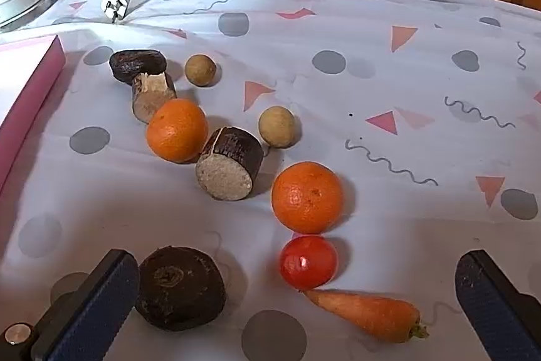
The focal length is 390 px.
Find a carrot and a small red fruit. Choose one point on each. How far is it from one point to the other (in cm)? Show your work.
Carrot: pixel (390, 320), depth ≈ 15.5 cm
Small red fruit: pixel (306, 258), depth ≈ 17.2 cm
Offset across the image ≈ 4.6 cm
Depth offset = 17.2 - 15.5 = 1.7 cm
Straight-line distance = sqrt(offset across the image^2 + depth offset^2) = sqrt(4.6^2 + 1.7^2) = 4.9 cm
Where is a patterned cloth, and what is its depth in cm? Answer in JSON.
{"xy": [525, 136], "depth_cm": 28.7}
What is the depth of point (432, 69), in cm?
34.7
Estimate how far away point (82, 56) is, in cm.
32.6
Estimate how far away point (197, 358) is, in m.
0.149
